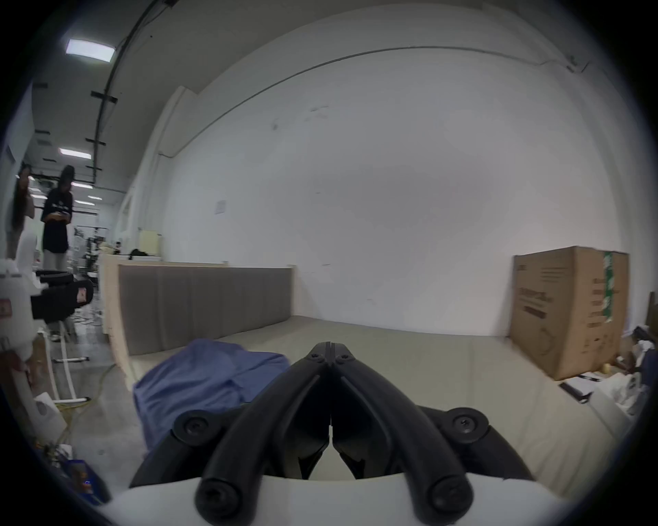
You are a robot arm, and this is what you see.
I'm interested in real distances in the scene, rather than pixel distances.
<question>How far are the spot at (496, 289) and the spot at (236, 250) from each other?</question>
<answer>Close to 216.6cm.</answer>
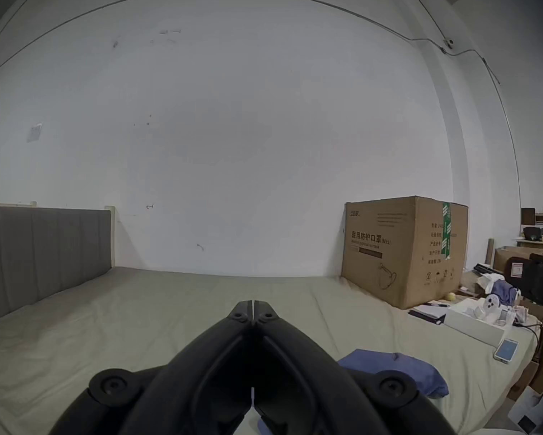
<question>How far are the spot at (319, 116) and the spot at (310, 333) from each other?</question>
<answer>Close to 131.2cm.</answer>
